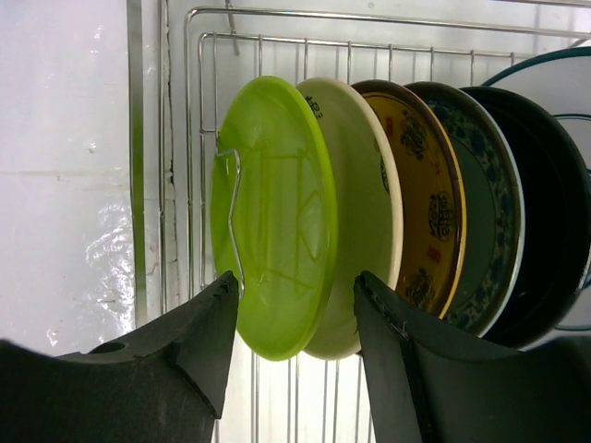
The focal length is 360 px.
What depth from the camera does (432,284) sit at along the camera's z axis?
0.167 meters

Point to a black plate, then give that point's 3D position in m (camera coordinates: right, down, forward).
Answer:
(545,212), at (0.114, -0.005, 0.166)

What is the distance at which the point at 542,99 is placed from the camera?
0.196 metres

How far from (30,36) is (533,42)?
1.185 feet

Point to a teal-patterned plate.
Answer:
(480,212)

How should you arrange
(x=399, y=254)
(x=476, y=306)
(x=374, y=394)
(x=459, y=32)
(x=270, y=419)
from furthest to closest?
1. (x=270, y=419)
2. (x=459, y=32)
3. (x=476, y=306)
4. (x=399, y=254)
5. (x=374, y=394)

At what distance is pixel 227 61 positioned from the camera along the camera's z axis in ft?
0.840

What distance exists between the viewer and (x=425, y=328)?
3.44 inches

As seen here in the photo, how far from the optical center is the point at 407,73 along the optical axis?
0.268 metres

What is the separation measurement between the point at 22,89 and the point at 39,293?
0.474 feet

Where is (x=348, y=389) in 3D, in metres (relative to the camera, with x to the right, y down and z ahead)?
(0.040, 0.138, 0.300)

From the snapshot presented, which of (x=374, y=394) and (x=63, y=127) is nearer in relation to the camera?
(x=374, y=394)

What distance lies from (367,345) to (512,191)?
8.9 cm

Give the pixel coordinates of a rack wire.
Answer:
[231, 217]

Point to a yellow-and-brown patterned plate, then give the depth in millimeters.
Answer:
(420, 185), 175 millimeters

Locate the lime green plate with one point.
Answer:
[272, 221]

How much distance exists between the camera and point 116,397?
5.2 centimetres

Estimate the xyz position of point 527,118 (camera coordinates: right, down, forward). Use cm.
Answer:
(10.8, -5.0, 17.1)

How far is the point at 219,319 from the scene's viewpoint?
0.113m

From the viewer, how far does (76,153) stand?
25.4 cm

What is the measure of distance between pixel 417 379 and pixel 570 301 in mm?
131

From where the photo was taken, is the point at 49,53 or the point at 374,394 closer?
the point at 374,394

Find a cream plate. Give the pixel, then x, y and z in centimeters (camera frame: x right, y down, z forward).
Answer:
(365,185), at (2.8, -1.7, 15.9)
